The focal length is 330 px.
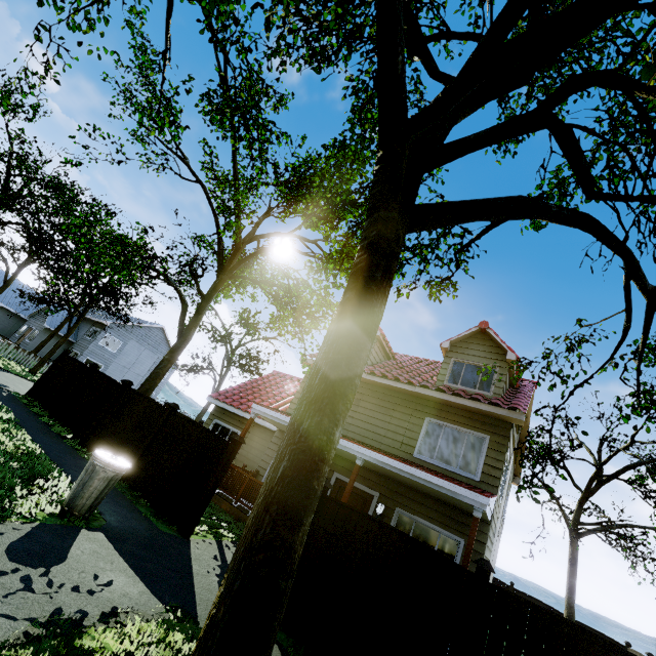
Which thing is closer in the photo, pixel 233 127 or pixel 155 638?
pixel 155 638

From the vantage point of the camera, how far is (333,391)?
3.23m

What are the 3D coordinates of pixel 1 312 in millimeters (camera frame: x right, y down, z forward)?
(-36889, -1795, 37062)

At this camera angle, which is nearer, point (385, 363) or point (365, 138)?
point (365, 138)

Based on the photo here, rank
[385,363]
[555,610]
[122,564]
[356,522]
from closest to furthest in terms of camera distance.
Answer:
[122,564], [356,522], [385,363], [555,610]

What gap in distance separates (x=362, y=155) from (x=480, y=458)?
367 inches

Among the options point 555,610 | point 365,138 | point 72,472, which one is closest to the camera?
point 72,472

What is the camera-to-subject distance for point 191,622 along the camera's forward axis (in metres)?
4.07

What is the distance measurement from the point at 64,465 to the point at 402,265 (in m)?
9.55

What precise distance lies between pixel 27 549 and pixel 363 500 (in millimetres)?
8663

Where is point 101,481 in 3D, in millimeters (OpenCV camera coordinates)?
(-3844, 2606, 5578)

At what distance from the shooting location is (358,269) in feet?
11.5

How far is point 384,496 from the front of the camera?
10.4 metres

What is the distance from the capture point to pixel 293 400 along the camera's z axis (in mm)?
13938

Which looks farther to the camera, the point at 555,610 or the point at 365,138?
the point at 555,610

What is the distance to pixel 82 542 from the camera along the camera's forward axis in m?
4.81

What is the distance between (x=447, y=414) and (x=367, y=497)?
3781 mm

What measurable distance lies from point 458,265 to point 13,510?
9.47 meters

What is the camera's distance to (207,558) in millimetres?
6477

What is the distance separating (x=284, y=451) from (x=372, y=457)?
6.91 m

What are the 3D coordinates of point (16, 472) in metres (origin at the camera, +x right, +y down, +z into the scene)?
(-5.49, 2.54, 5.79)

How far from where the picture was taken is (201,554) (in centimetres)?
653

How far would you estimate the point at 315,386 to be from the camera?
10.8ft
